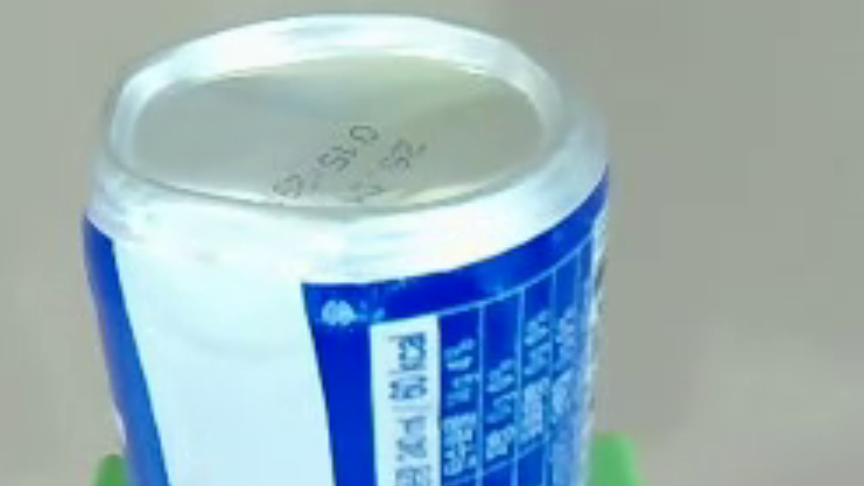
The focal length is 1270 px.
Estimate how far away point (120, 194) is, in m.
0.100
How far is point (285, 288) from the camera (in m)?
0.093
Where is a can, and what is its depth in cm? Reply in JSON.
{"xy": [348, 215], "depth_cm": 9.3}
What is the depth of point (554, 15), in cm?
26.5
